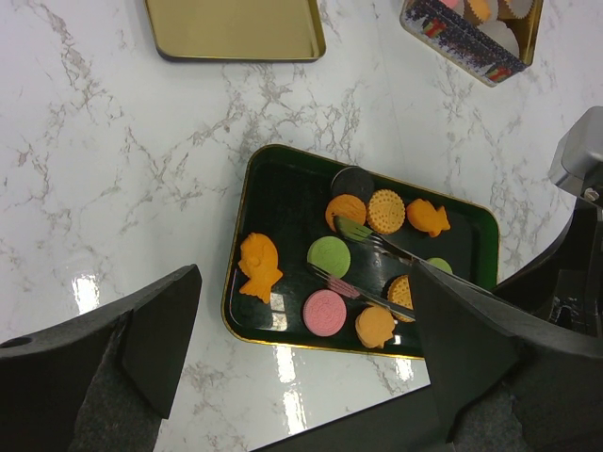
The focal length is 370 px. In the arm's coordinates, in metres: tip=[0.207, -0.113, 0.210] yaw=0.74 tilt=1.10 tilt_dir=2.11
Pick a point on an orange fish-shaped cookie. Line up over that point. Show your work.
Orange fish-shaped cookie: pixel (258, 263)
Where the gripper would land: (227, 284)
Error right in the image ≈ 0.028 m
Error up in the image ≈ 0.019 m
Image right, in the arm's axes = (cos(yaw), sin(yaw)) = (cos(0.74), sin(0.74)) = (0.738, 0.674)
Image up, in the arm's axes = (-sin(yaw), cos(yaw)) = (-0.674, 0.738)
Move = error right × image right + error up × image up = 0.028 × (0.738, 0.674) + 0.019 × (-0.674, 0.738) = (0.008, 0.033) m
Goal = tip + move = (0.207, -0.113) + (0.008, 0.033) = (0.215, -0.080) m
Distance to move = √(0.008² + 0.033²) = 0.034 m
Lined up before moving (within 0.02 m)? 0.034 ≥ 0.02, so no
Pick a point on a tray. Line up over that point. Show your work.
Tray: pixel (265, 30)
Where the gripper would land: (227, 284)
Error right in the image ≈ 0.031 m
Error up in the image ≈ 0.260 m
Image right, in the arm's axes = (cos(yaw), sin(yaw)) = (cos(0.74), sin(0.74)) = (0.738, 0.674)
Image up, in the arm's axes = (-sin(yaw), cos(yaw)) = (-0.674, 0.738)
Move = error right × image right + error up × image up = 0.031 × (0.738, 0.674) + 0.260 × (-0.674, 0.738) = (-0.152, 0.213) m
Goal = tip + move = (0.207, -0.113) + (-0.152, 0.213) = (0.055, 0.100) m
Distance to move = √((-0.152)² + 0.213²) = 0.262 m
Lined up before moving (within 0.02 m)? 0.262 ≥ 0.02, so no
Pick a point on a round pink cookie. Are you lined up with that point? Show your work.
Round pink cookie: pixel (325, 311)
Where the gripper would land: (227, 284)
Error right in the image ≈ 0.099 m
Error up in the image ≈ -0.024 m
Image right, in the arm's axes = (cos(yaw), sin(yaw)) = (cos(0.74), sin(0.74)) = (0.738, 0.674)
Image up, in the arm's axes = (-sin(yaw), cos(yaw)) = (-0.674, 0.738)
Move = error right × image right + error up × image up = 0.099 × (0.738, 0.674) + (-0.024) × (-0.674, 0.738) = (0.089, 0.049) m
Goal = tip + move = (0.207, -0.113) + (0.089, 0.049) = (0.296, -0.064) m
Distance to move = √(0.089² + 0.049²) = 0.102 m
Lined up (within 0.02 m)? 0.102 ≥ 0.02, so no
